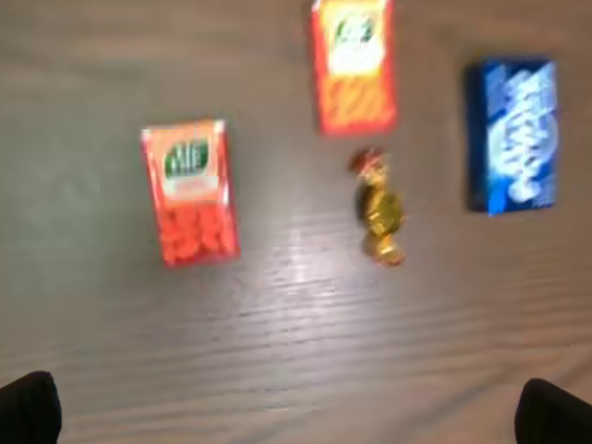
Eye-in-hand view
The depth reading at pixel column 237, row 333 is 24.3 cm.
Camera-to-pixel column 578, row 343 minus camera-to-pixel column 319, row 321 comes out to 3.9 cm.
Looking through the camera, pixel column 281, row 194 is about 24.3 cm away.
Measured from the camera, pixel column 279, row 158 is 24.1 cm away.
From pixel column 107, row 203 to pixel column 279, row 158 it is 8.6 cm.
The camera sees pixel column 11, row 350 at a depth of 21.8 cm.
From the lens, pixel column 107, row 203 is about 22.4 cm away.
